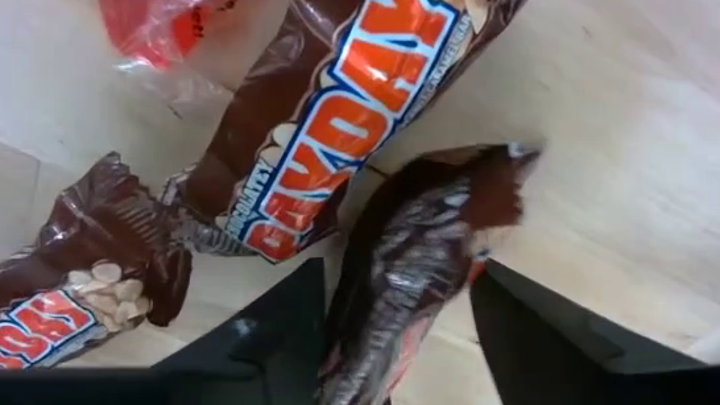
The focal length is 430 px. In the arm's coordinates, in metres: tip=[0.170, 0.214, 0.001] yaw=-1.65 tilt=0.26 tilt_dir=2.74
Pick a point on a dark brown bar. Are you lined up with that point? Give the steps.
Dark brown bar: pixel (409, 289)
Going straight down, the gripper lands at: (410, 281)
Error right in the picture ≈ 0.000 m
Error up in the picture ≈ 0.014 m
Picture right, in the arm's axes = (cos(yaw), sin(yaw)) = (cos(-1.65), sin(-1.65)) = (-0.079, -0.997)
Picture up, in the arm's axes = (-sin(yaw), cos(yaw)) = (0.997, -0.079)
Move = error right · picture right + error up · picture up = 0.000 · (-0.079, -0.997) + 0.014 · (0.997, -0.079) = (0.014, -0.001) m
Target = tip + move = (0.170, 0.214) + (0.014, -0.001) = (0.184, 0.213) m
Distance to move = √(0.014² + (-0.001)²) = 0.014 m
Lined up (within 0.02 m)? 0.014 < 0.02, so yes
